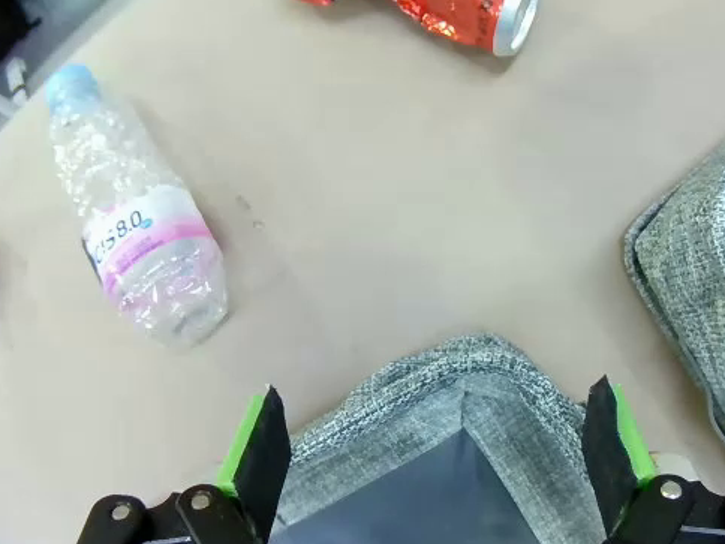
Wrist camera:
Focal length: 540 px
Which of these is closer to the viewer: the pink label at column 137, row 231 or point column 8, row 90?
For the pink label at column 137, row 231 versus point column 8, row 90, closer to the camera is the pink label at column 137, row 231.

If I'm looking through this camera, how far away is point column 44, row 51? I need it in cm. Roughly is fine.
Looking through the camera, point column 44, row 51 is about 151 centimetres away.

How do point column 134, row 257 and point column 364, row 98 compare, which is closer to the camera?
In the comparison between point column 134, row 257 and point column 364, row 98, the closer to the camera is point column 134, row 257.

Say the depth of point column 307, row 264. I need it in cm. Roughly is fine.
Point column 307, row 264 is at a depth of 26 centimetres.

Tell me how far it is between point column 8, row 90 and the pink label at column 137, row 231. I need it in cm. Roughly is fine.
A straight line from point column 8, row 90 to the pink label at column 137, row 231 would be 182 centimetres long.

